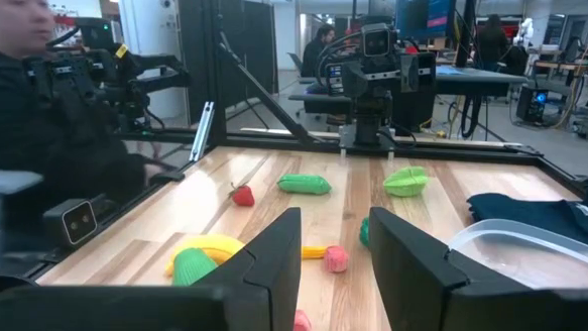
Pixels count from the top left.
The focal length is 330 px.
- pixel column 571, row 62 camera distance: 404.2 centimeters.
- pixel column 321, row 258-pixel column 214, row 30 closer to camera: Pixel column 321, row 258.
- lens-to-pixel column 155, row 37 distance: 387.4 centimeters.
- pixel column 191, row 140 depth: 79.8 centimeters.
